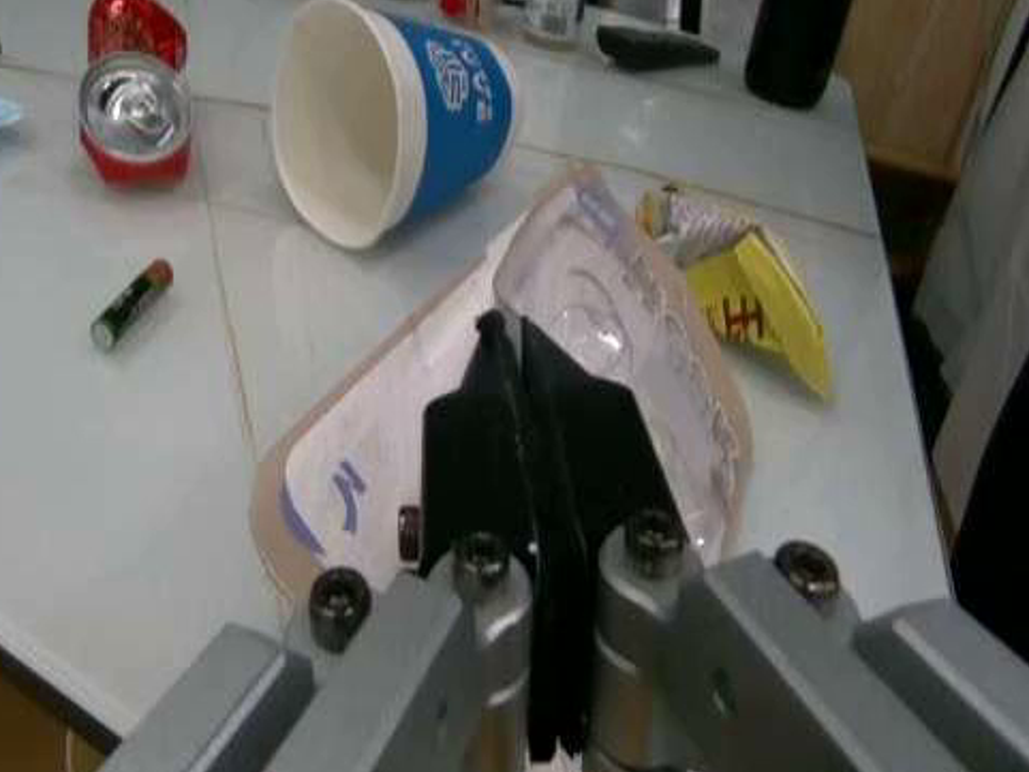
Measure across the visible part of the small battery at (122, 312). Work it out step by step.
Real size ≈ 4.1 cm
Endpoints: (94, 344), (168, 262)
Apparent size = √((168 - 94)² + (344 - 262)²) = 110 px
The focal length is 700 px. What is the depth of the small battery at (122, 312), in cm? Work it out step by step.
Distance from the camera = focal length · real size / apparent size = 700 · 4.1 / 110 = 26.1 cm
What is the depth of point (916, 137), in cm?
181.5
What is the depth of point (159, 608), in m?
0.186
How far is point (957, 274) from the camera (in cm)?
167.9
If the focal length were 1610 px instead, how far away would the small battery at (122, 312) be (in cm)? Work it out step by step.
Distance from the camera = focal length · real size / apparent size = 1610 · 4.1 / 110 = 60.0 cm
